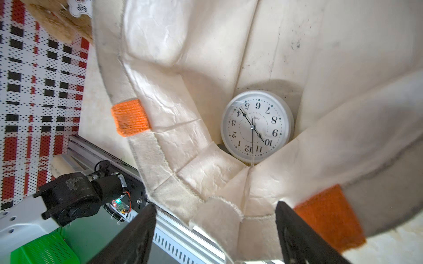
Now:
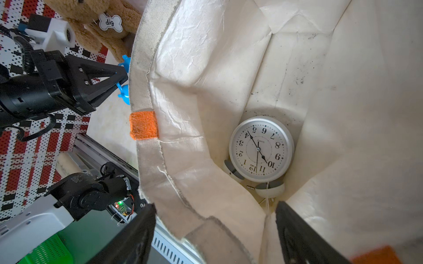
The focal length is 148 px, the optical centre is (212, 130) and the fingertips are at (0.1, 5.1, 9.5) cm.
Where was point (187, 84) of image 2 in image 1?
[167, 63]
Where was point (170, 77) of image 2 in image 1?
[147, 57]
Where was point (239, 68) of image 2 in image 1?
[225, 39]
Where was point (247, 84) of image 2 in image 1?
[236, 56]
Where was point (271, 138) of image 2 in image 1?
[266, 113]
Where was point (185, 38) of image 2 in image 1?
[153, 2]
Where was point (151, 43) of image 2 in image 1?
[114, 15]
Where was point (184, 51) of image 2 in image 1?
[155, 20]
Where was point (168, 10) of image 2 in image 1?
out of view
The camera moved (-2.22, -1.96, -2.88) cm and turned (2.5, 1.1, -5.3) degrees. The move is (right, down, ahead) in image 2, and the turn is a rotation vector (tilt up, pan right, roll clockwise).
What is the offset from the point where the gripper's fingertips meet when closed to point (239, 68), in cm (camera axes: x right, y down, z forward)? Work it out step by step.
Same point in image 1: (225, 39)
Lens distortion: small
With the camera's turn undone = (225, 39) rotated by (-2.5, -1.1, 5.3) degrees = (230, 49)
Disparity in y = 49 - 68 = -19 px
Pixels from centre = 49 - 130 = -81 px
Depth = (focal length · move down - pixels from centre · move ahead) / disparity = (148 · (-1.96) - (-81) · (-2.88)) / (-19) = (-290.08 - 233.28) / (-19) = -523.36 / (-19) = 27.5 cm
Right of the camera ≈ 4.9 cm
Down from the camera ≈ -10.6 cm
Offset = (right, down, depth) - fingertips = (4.9, -10.6, 27.5) - (0.1, 5.1, 9.5) = (4.8, -15.7, 18.0) cm
If I closed now, would that point be between the fingertips? no
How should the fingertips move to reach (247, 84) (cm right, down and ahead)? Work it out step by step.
Same point in image 1: (236, 56)
Lens distortion: small, but non-square pixels can throw off triangulation
Depth by eye ≈ 29.3 cm
Right of the camera ≈ 6.9 cm
Down from the camera ≈ -8.4 cm
Offset = (right, down, depth) - fingertips = (6.9, -8.4, 29.3) - (0.1, 5.1, 9.5) = (6.8, -13.5, 19.8) cm
If I closed now, would that point be between the fingertips? no
